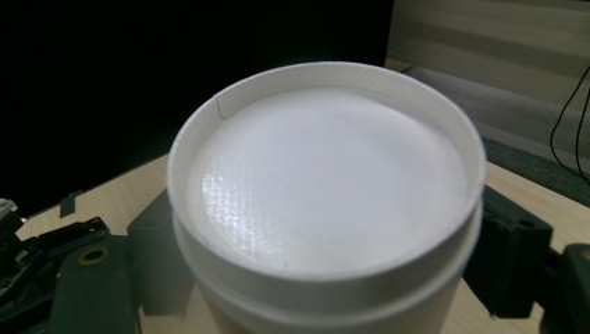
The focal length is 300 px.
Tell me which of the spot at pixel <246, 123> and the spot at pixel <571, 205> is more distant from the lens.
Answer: the spot at pixel <571, 205>
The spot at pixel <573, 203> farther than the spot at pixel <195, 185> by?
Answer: 28.5 cm
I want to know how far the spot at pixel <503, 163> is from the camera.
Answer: 129.9 cm
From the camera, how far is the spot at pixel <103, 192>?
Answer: 48.2 cm
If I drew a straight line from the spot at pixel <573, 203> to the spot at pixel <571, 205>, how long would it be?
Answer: 0.4 cm
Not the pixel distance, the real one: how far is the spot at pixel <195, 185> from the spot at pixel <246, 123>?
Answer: 2.5 cm
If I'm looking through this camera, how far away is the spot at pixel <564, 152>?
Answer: 121.1 cm
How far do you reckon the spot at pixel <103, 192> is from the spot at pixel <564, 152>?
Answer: 158.0 cm
